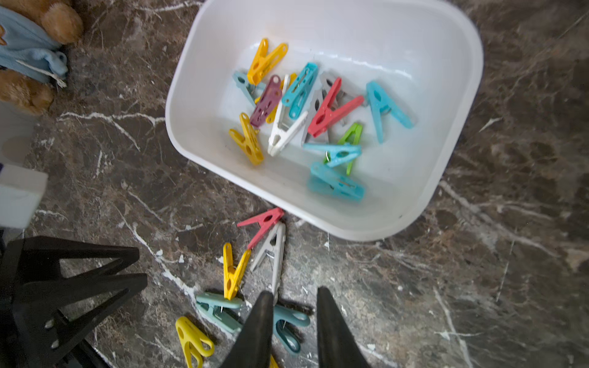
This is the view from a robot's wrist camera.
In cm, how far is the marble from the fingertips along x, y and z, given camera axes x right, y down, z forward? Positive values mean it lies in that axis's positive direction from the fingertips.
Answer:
14.5, 3.5, 7.7
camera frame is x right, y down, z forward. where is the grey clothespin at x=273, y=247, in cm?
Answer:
-2.1, 6.3, 21.6
